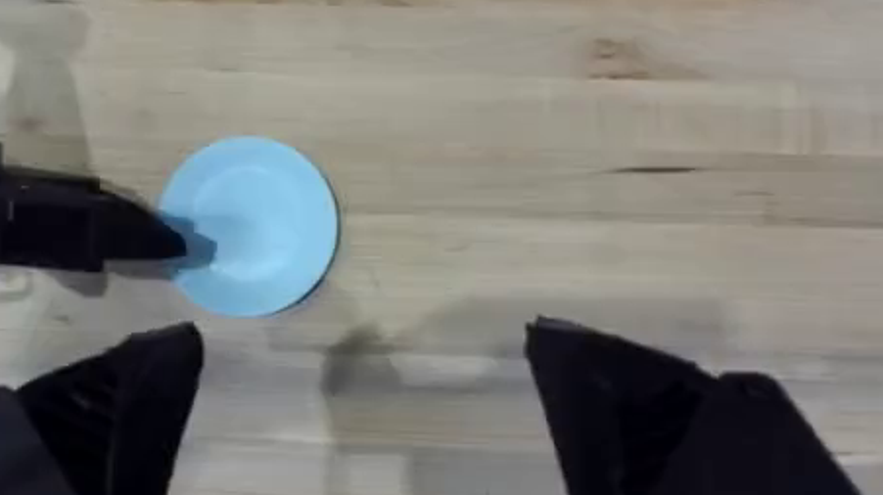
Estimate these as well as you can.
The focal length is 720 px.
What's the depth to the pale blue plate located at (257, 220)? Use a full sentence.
The pale blue plate located at (257, 220) is at a depth of 45 cm.

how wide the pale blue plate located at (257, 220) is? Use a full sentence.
The pale blue plate located at (257, 220) measures 12 cm across.

